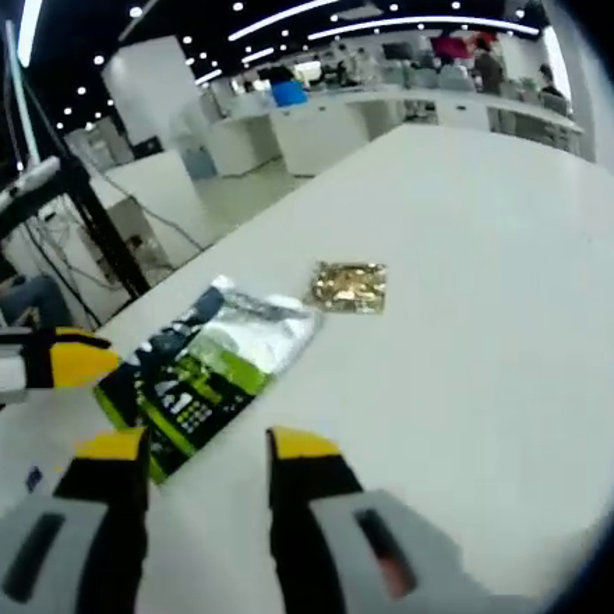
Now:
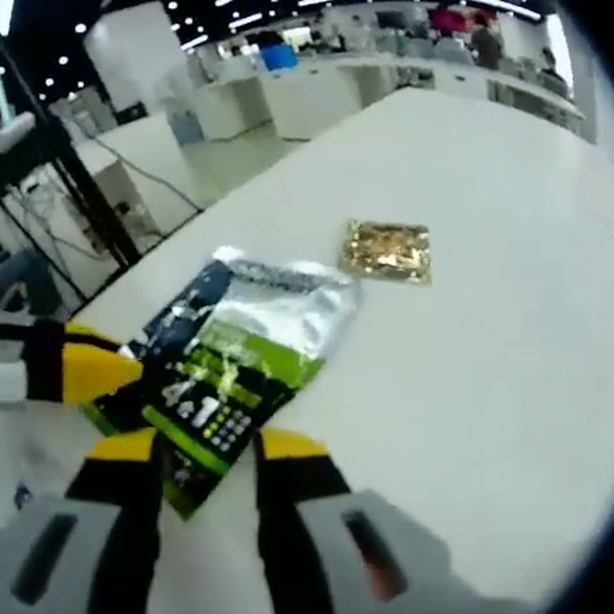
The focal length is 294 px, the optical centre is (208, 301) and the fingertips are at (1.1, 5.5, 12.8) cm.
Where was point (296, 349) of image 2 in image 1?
[256, 364]
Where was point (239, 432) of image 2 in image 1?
[202, 420]
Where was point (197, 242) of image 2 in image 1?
[196, 279]
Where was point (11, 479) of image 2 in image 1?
[23, 467]
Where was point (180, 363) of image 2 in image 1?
[171, 367]
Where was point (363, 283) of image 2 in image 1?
[321, 315]
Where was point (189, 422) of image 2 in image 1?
[168, 409]
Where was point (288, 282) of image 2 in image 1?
[262, 312]
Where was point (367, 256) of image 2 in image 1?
[329, 292]
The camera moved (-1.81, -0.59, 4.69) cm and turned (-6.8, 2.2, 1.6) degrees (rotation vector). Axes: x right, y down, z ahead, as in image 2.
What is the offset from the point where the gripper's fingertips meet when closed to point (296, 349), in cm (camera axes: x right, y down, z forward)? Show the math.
Same point in image 1: (256, 364)
Lens distortion: small
With the camera's turn undone = (256, 364) rotated by (6.8, -2.2, -1.6) degrees = (245, 327)
Parallax in x = 245 - 296 = -51 px
Pixels from centre = 245 - 208 = 37 px
Depth = (focal length * move right - pixels from centre * move ahead) / parallax = (294 * (-1.81) - 37 * 4.69) / (-51) = (-532.14 - 173.53) / (-51) = -705.67 / (-51) = 13.8 cm
Right of the camera ≈ 4.3 cm
Down from the camera ≈ 2.4 cm
Offset = (right, down, depth) - fingertips = (4.3, 2.4, 13.8) - (1.1, 5.5, 12.8) = (3.2, -3.1, 1.0) cm
Between the fingers? no
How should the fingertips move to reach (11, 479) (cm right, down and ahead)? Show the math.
Same point in image 1: (23, 467)
Lens distortion: too large to triangulate
Depth by eye ≈ 14.3 cm
Right of the camera ≈ -13.8 cm
Down from the camera ≈ 12.6 cm
Offset = (right, down, depth) - fingertips = (-13.8, 12.6, 14.3) - (1.1, 5.5, 12.8) = (-14.9, 7.1, 1.5) cm
Between the fingers? no
